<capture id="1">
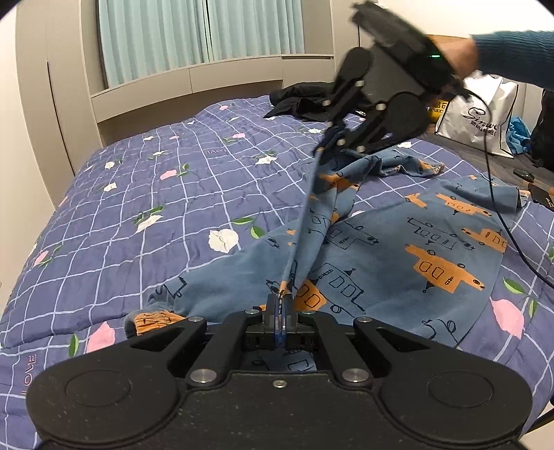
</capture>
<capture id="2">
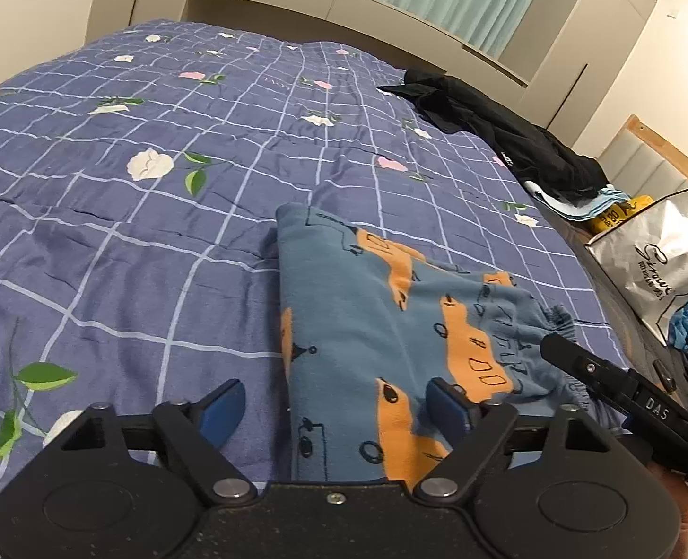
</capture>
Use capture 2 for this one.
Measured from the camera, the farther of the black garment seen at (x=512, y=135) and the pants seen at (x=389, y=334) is the black garment.
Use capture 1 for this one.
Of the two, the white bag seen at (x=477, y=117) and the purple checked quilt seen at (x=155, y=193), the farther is the white bag.
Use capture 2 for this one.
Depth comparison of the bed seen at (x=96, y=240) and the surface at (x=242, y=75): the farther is the surface at (x=242, y=75).
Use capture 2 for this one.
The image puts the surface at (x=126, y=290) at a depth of 17.3 centimetres.
